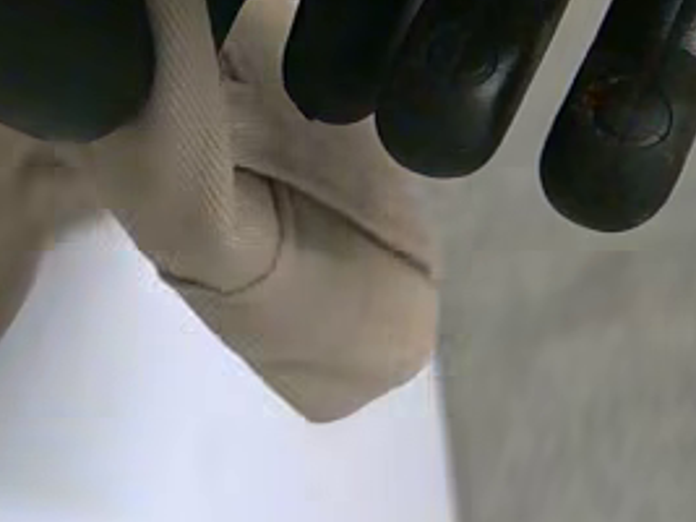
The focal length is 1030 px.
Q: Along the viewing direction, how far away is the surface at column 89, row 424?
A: 32.9 centimeters.
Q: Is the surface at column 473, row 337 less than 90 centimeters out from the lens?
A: Yes.
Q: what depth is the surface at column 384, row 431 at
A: 54.2 centimeters.
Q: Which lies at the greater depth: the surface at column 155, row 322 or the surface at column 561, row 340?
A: The surface at column 561, row 340.
